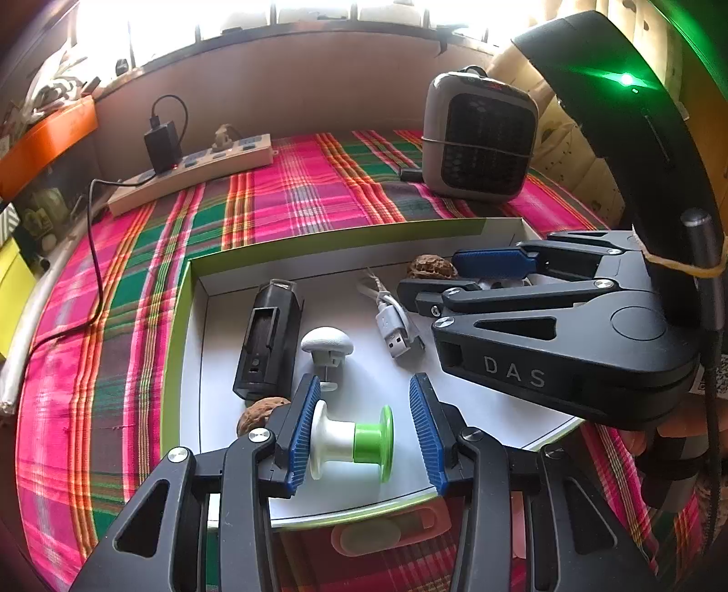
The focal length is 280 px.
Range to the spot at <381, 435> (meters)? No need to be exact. 0.10 meters.
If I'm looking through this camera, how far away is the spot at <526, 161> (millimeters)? Its depth is about 220 millimeters.
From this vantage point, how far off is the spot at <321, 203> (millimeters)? 250 millimeters, roughly.
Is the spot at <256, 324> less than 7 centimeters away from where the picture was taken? No
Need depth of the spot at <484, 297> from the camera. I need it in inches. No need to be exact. It's 4 inches away.
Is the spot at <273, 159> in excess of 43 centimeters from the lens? No
